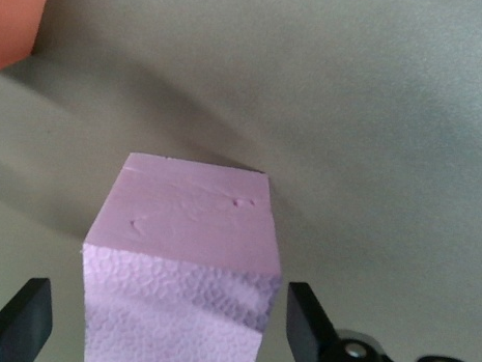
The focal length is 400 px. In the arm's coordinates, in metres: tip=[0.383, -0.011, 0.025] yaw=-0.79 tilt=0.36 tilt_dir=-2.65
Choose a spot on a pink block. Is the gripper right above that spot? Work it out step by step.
Pink block: at (183, 271)
Going straight down, the gripper lands at: (169, 302)
Gap right in the picture: about 0.011 m
Gap up in the picture: about 0.042 m
Picture right, in the arm's axes = (cos(yaw), sin(yaw)) = (cos(-0.79), sin(-0.79)) = (0.704, -0.710)
Picture up, in the arm's axes = (-sin(yaw), cos(yaw)) = (0.710, 0.704)
Move = gap right * picture right + gap up * picture up = 0.011 * (0.704, -0.710) + 0.042 * (0.710, 0.704) = (0.038, 0.022) m
Target = tip + move = (0.383, -0.011) + (0.038, 0.022) = (0.421, 0.011) m
Distance to move = sqrt(0.038^2 + 0.022^2) = 0.044 m
Lined up (within 0.02 m)? 0.044 >= 0.02, so no
